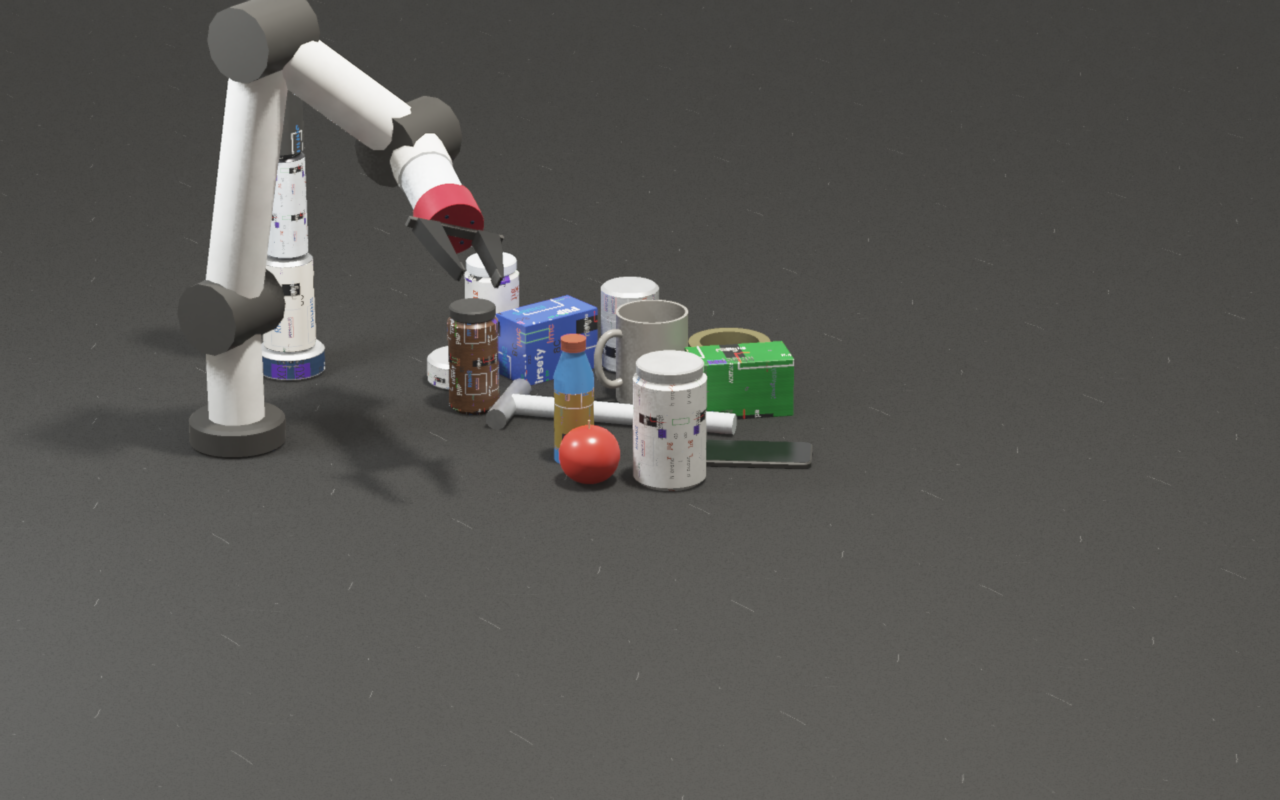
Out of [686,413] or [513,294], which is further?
[513,294]

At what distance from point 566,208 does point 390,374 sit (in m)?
0.732

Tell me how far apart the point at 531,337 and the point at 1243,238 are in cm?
116.7

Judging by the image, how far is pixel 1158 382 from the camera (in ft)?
13.865

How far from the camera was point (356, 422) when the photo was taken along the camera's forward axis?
13.447 feet

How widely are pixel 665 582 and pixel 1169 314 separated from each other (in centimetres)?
111.5

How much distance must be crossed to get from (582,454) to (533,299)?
27.19 inches

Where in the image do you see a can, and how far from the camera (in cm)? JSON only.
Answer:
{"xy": [289, 211], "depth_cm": 416.5}

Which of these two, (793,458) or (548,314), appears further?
(548,314)

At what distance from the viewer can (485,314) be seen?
13.376ft

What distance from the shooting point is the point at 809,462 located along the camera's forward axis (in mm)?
3954

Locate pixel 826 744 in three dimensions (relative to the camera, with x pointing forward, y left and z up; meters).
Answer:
(3.279, -0.184, -0.339)

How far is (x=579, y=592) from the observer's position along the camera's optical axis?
11.879ft

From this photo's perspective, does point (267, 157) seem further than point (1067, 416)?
No

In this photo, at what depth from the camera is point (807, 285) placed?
4.583m

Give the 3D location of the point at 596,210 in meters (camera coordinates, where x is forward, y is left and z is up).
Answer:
(4.903, 0.064, 0.279)

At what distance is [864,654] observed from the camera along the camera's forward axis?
3472 mm

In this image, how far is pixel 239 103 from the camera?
382.7 centimetres
